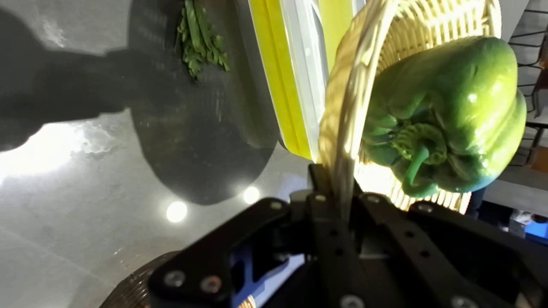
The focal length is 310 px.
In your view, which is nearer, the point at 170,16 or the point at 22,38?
the point at 22,38

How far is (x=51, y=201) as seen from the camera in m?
0.233

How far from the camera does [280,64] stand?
0.998ft

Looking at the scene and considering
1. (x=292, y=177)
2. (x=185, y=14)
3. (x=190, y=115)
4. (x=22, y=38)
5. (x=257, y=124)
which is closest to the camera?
(x=22, y=38)

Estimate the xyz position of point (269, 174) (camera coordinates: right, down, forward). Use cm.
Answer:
(-0.7, 2.4, 38.6)

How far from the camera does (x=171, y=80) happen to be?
276 millimetres

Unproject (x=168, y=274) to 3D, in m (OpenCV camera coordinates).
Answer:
(-0.029, 0.033, 0.086)

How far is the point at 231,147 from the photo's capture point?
1.108 ft

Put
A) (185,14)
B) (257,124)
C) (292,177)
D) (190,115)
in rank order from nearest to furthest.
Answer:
1. (185,14)
2. (190,115)
3. (257,124)
4. (292,177)

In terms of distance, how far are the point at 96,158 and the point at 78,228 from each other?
57 mm

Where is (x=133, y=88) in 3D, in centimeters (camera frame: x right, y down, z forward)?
(-11.5, -5.4, 25.5)

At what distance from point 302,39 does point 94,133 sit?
0.186 meters

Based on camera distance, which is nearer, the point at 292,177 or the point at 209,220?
the point at 209,220

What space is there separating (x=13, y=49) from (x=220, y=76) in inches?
6.20

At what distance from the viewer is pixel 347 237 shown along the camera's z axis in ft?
0.314

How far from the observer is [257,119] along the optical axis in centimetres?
35.4

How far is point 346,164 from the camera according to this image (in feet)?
0.437

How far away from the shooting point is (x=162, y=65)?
0.268 m

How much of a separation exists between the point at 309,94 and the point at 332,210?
20.1 centimetres

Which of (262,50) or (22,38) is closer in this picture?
(22,38)

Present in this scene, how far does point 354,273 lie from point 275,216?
0.041 meters

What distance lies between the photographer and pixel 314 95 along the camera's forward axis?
305mm

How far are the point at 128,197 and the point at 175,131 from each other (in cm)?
7.0
